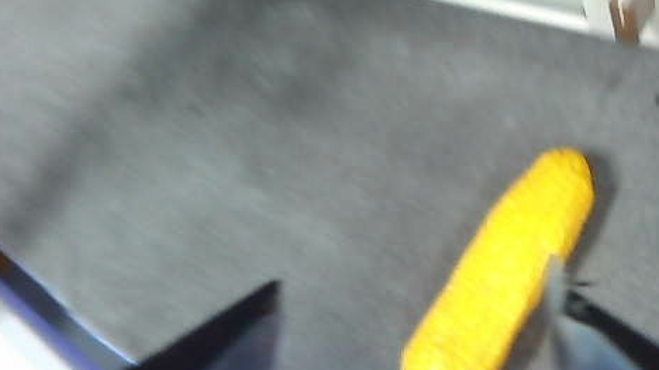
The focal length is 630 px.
(1) How far off are the gripper fingertips from the corn near (500, 277)?
[A] 288 millimetres [B] 155 millimetres [C] 986 millimetres [D] 533 millimetres
Solution: B
